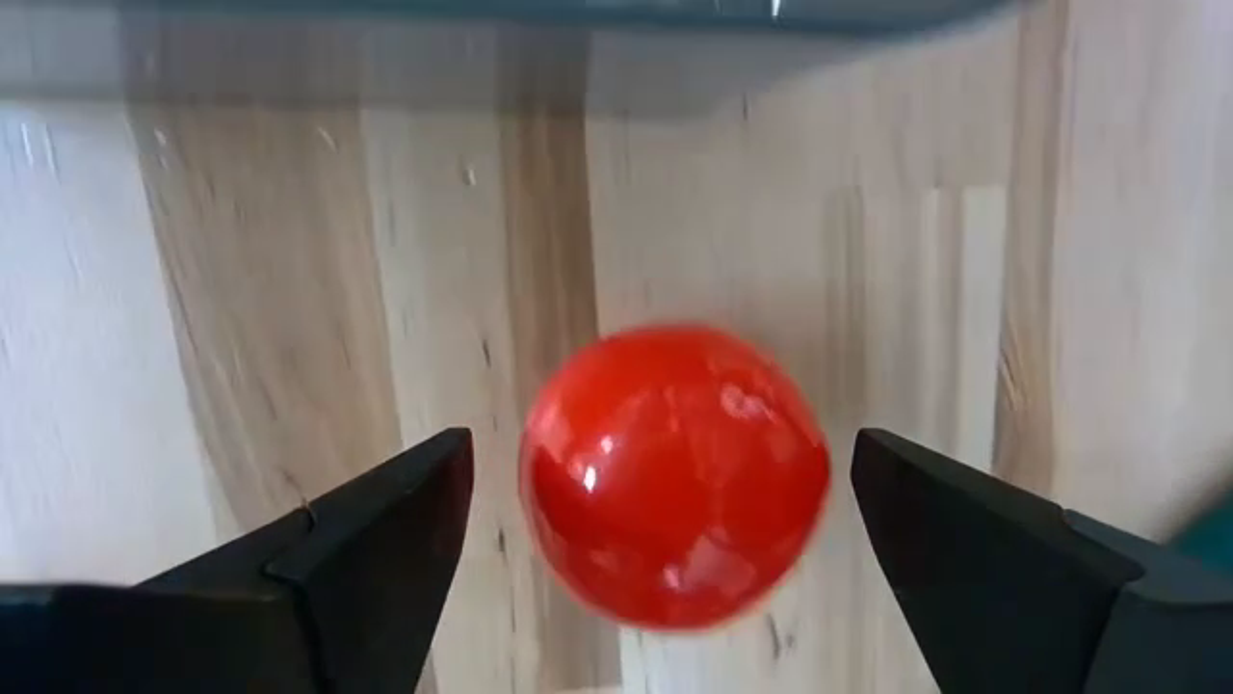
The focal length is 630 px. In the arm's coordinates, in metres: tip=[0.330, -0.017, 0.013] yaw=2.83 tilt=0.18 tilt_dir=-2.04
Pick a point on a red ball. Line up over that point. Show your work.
Red ball: pixel (673, 475)
Where the gripper would land: (678, 462)
Offset right in the image ~ -0.003 m
Offset up in the image ~ 0.003 m
Image right, in the arm's axes = (cos(yaw), sin(yaw)) = (cos(2.83), sin(2.83)) = (-0.952, 0.307)
Image up, in the arm's axes = (-sin(yaw), cos(yaw)) = (-0.307, -0.952)
Move = offset right * image right + offset up * image up = -0.003 * (-0.952, 0.307) + 0.003 * (-0.307, -0.952) = (0.002, -0.004) m
Goal = tip + move = (0.330, -0.017) + (0.002, -0.004) = (0.332, -0.021) m
Length of the move = sqrt(0.002**2 + (-0.004)**2) = 0.004 m
Lined up already (within 0.02 m)? 0.004 < 0.02, so yes
